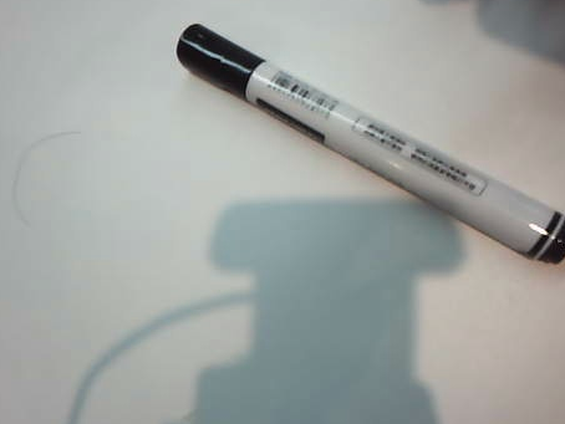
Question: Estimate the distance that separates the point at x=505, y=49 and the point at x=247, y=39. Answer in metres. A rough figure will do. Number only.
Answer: 0.09

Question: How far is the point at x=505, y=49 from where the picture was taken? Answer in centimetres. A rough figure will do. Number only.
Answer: 18

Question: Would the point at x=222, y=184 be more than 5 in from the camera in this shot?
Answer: yes

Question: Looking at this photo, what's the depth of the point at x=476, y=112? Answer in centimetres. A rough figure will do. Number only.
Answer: 19

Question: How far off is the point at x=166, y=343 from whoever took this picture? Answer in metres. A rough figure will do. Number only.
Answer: 0.21

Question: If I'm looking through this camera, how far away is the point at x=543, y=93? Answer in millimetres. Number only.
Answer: 180

